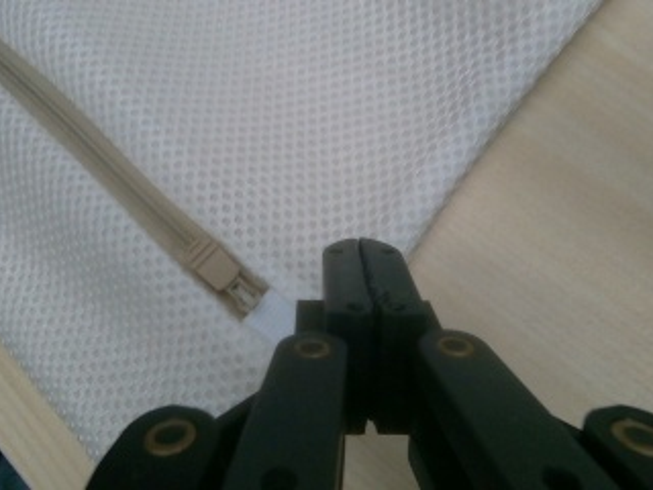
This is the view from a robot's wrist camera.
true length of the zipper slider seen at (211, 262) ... 1.2 in
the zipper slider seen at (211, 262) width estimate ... 0.4 in
